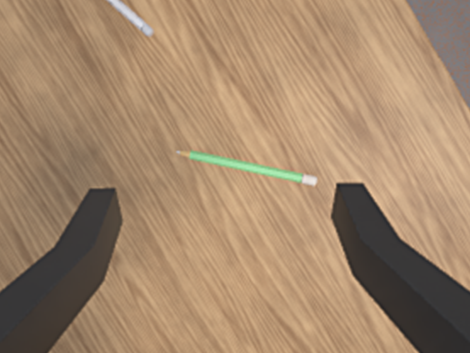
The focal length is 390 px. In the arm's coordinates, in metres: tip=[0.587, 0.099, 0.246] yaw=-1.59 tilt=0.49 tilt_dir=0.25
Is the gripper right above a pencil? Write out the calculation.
Pencil: at (250, 167)
Spot straight below the gripper: (262, 153)
Gap right in the picture ≈ -0.012 m
Gap up in the picture ≈ -0.012 m
Picture right, in the arm's axes = (cos(yaw), sin(yaw)) = (cos(-1.59), sin(-1.59)) = (-0.019, -1.000)
Picture up, in the arm's axes = (-sin(yaw), cos(yaw)) = (1.000, -0.019)
Move = gap right × picture right + gap up × picture up = -0.012 × (-0.019, -1.000) + (-0.012) × (1.000, -0.019) = (-0.012, 0.012) m
Goal = tip + move = (0.587, 0.099) + (-0.012, 0.012) = (0.575, 0.111) m
Distance to move = √((-0.012)² + 0.012²) = 0.017 m
Lined up (within 0.02 m)? 0.017 < 0.02, so yes
